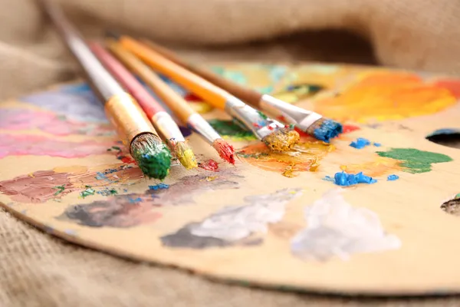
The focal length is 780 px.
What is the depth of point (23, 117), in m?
0.445
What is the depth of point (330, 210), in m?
0.323
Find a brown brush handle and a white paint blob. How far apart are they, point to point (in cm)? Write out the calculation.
Brown brush handle: pixel (210, 76), depth ≈ 47.0 cm
White paint blob: pixel (246, 216), depth ≈ 32.2 cm
Difference across the image ≈ 7.5 cm
Depth difference = 47.0 − 32.2 = 14.8 cm
Straight-line distance = √(difference across the image² + depth difference²) = √(7.5² + 14.8²) = 16.6 cm
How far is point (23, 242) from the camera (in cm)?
32.4
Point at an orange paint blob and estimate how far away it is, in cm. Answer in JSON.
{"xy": [386, 98], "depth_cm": 45.8}
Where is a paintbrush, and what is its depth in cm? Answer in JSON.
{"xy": [263, 100], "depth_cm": 41.8}
